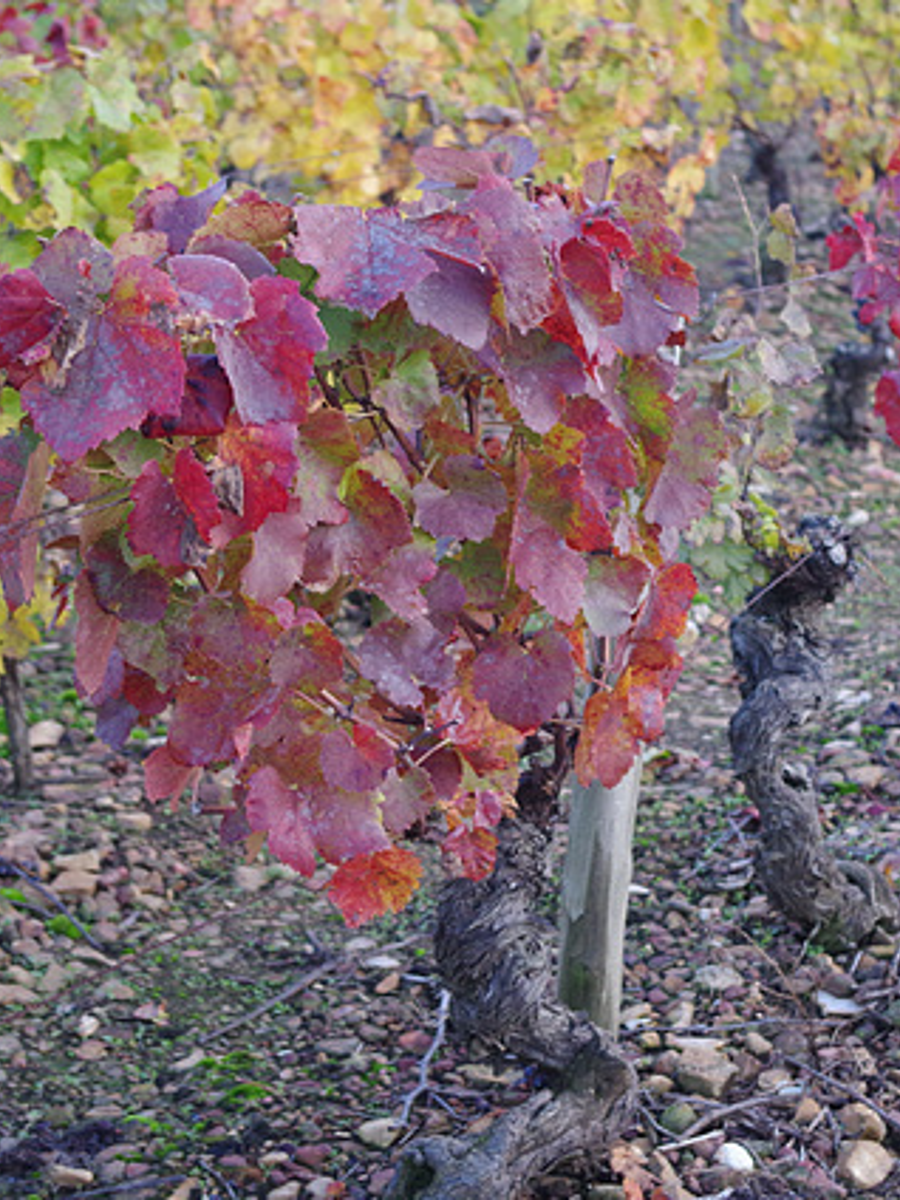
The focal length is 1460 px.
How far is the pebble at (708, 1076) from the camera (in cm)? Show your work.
Endpoints: (673, 1072), (736, 1072)
Actual size ~ 9.4 cm
Apparent size = 736 - 673 = 63 px
Distance from the camera = focal length * actual size / apparent size = 1460 * 9.4 / 63 = 217.8 cm
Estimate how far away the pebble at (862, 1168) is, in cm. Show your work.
Endpoints: (836, 1164), (894, 1164)
Actual size ~ 8.1 cm
Apparent size = 894 - 836 = 58 px
Distance from the camera = focal length * actual size / apparent size = 1460 * 8.1 / 58 = 203.9 cm
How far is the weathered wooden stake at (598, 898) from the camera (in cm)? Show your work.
Endpoints: (636, 763), (612, 1034)
Actual size ~ 39.8 cm
Apparent size = sqrt((636 - 612)**2 + (1034 - 763)**2) = 272 px
Distance from the camera = focal length * actual size / apparent size = 1460 * 39.8 / 272 = 213.6 cm
